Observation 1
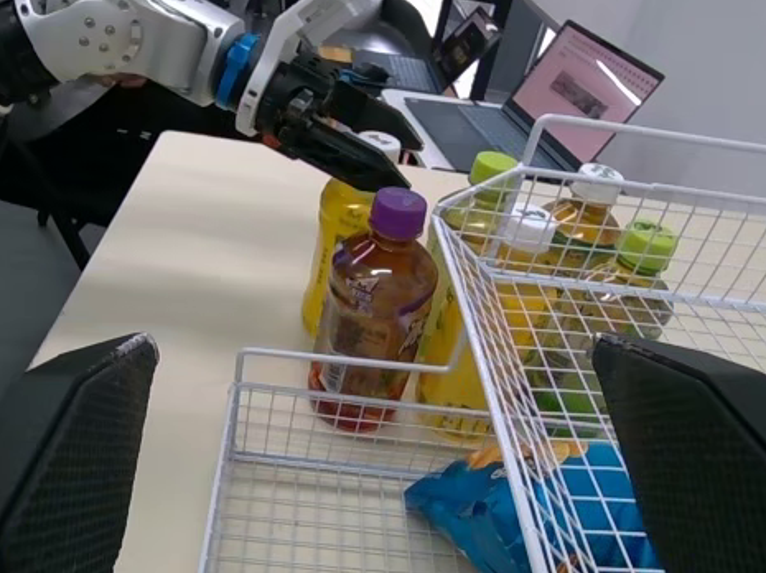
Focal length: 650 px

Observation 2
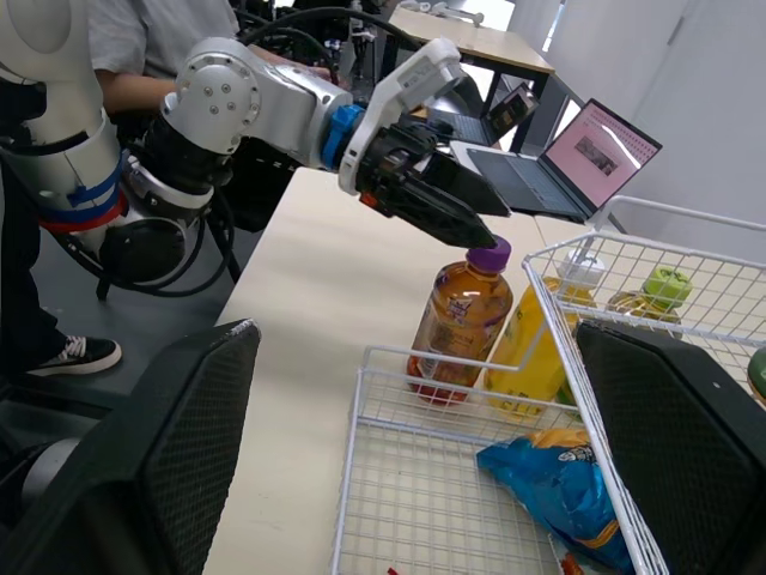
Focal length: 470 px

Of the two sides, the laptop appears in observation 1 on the right.
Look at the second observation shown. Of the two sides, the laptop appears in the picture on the right.
